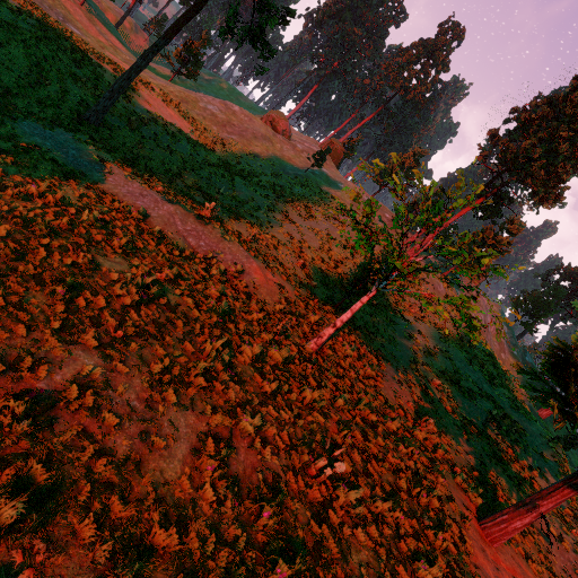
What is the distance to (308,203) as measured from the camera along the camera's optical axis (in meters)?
32.4

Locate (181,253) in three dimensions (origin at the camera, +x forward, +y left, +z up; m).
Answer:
(12.35, 3.71, 1.23)

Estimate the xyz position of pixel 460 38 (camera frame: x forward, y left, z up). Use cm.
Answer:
(6148, -2916, 4272)

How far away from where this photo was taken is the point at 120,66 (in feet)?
97.9

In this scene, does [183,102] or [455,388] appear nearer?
[455,388]

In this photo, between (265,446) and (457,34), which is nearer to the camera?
(265,446)

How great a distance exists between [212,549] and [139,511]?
1.15 meters

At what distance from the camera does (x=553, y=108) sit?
115ft

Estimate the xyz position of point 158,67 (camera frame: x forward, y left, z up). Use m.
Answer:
(60.26, 22.05, 37.51)

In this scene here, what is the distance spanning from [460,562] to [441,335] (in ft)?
51.9

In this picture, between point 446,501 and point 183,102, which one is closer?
point 446,501

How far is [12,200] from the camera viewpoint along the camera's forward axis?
9307 mm

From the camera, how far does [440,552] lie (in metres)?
8.02

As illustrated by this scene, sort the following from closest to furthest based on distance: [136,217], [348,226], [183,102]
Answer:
[136,217] < [348,226] < [183,102]

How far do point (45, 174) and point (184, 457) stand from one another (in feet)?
38.0

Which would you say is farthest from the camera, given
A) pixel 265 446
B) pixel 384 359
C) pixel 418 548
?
pixel 384 359

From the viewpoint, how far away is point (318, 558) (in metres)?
6.06

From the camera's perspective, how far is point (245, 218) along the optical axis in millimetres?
20823

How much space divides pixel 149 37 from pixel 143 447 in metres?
86.1

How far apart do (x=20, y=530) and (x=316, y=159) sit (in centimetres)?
3930

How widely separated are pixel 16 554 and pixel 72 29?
39.3 metres

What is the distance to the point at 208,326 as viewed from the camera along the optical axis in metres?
8.84

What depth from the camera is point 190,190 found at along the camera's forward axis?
66.6 ft
